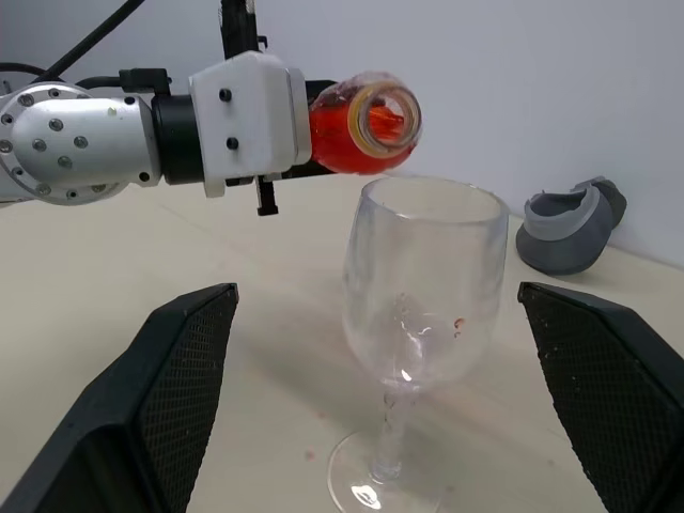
Estimate the real-world distance between the bottle at <363, 124> and the drink at <348, 143>. (Unit: meters)
=> 0.011
Looking at the drink at <348, 143>, how wide is it in meters?
=> 0.051
